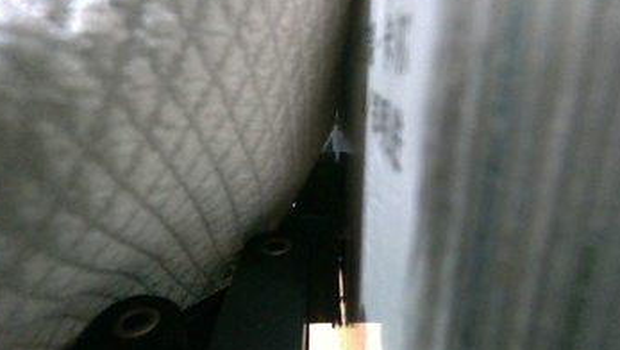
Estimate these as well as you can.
How far away from the viewer does the spot at pixel (174, 322) sit (mm)?
Answer: 65
How far away from the viewer does the spot at pixel (2, 50) sit (mm)?
Answer: 43
How far away from the viewer does the spot at pixel (551, 233) sit (mm)?
Answer: 43
How far away from the viewer does the spot at pixel (122, 334) sit (mm)?
Answer: 62
How far away from the viewer does the spot at pixel (20, 168) sit (mm)?
Answer: 43
